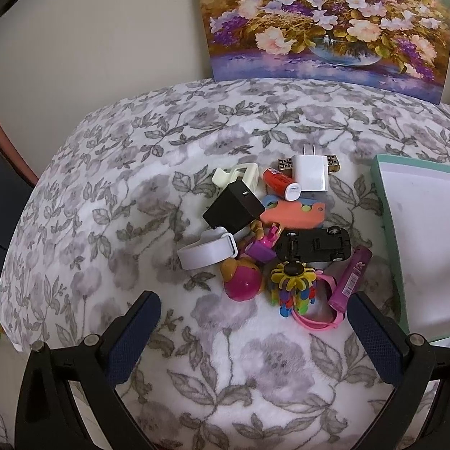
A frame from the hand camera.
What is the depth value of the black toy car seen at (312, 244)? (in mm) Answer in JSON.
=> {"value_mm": 212}
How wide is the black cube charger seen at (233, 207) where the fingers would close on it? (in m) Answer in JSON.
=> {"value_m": 0.058}
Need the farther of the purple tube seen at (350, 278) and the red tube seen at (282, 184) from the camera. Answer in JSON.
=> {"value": "red tube"}
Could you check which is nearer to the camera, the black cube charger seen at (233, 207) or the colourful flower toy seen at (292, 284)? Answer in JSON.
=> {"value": "colourful flower toy"}
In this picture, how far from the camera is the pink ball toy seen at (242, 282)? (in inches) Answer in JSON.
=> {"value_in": 7.5}
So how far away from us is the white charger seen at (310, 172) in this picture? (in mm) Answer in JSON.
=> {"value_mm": 241}
